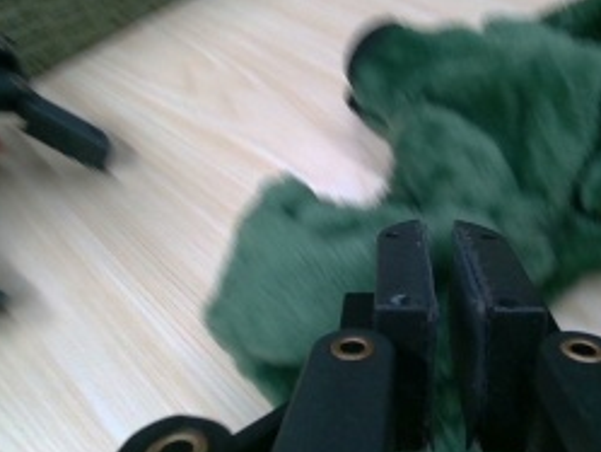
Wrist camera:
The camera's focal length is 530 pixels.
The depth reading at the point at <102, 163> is 27.3 cm.
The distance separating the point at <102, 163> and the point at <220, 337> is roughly 14.7 cm.
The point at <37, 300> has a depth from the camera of 23.8 cm.
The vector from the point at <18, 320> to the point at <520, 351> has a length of 21.9 cm.
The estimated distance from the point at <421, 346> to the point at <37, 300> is 20.7 cm.
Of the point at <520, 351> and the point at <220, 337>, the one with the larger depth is the point at <220, 337>.
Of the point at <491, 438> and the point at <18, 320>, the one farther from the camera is the point at <18, 320>.
